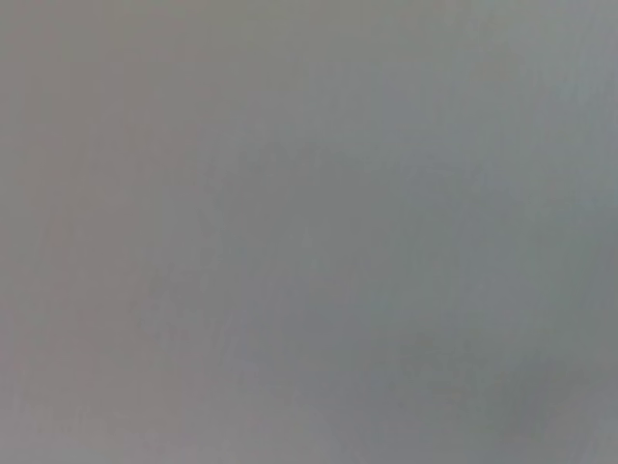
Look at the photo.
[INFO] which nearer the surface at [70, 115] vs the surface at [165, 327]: the surface at [70, 115]
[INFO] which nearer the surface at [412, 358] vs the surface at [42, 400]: the surface at [42, 400]
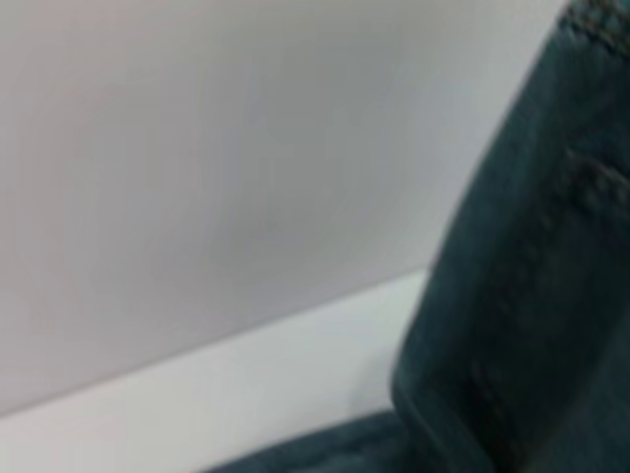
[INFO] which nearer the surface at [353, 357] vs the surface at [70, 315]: the surface at [70, 315]
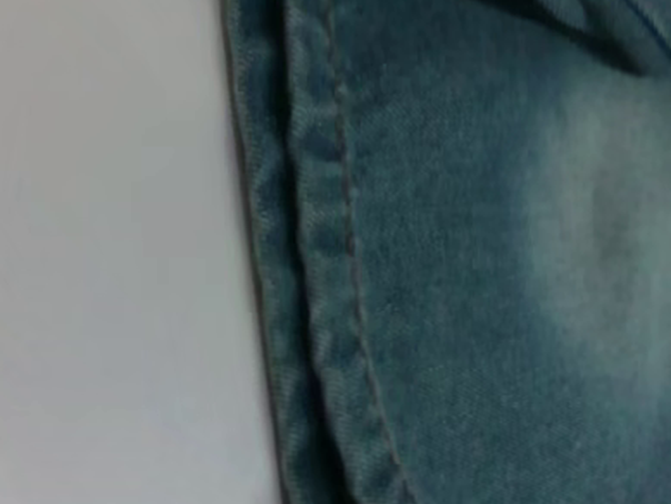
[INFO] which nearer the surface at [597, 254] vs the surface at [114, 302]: the surface at [114, 302]
